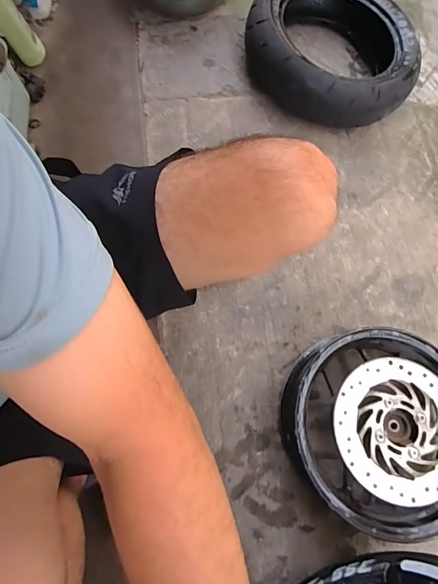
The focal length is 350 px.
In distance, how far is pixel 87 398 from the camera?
186mm

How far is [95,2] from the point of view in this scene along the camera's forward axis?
96.9cm

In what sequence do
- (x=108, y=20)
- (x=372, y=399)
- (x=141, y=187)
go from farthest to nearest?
(x=108, y=20), (x=372, y=399), (x=141, y=187)

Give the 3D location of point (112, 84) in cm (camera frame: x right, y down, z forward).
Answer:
(-28.6, -55.8, 89.0)

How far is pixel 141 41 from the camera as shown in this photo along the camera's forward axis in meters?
0.927

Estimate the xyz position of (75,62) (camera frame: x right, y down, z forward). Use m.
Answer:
(-0.399, -0.637, 0.911)

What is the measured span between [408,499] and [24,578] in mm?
537

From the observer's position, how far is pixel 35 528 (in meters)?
0.295

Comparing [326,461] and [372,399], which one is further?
[326,461]

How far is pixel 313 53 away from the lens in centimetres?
98.9

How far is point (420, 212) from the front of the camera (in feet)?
3.004

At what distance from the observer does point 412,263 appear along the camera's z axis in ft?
2.804

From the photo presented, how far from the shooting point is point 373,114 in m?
0.851

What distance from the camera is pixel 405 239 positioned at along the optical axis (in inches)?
34.26

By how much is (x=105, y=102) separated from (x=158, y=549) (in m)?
0.987

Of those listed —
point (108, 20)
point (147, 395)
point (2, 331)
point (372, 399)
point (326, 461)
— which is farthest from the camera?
point (108, 20)

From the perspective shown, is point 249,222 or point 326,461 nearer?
point 249,222

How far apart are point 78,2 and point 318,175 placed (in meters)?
1.133

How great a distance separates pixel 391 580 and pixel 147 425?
0.567m

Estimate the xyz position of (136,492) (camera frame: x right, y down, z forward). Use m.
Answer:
(-0.045, 0.108, 0.199)

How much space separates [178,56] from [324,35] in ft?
1.476

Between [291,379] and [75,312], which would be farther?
[291,379]

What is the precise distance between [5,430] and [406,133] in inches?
45.63
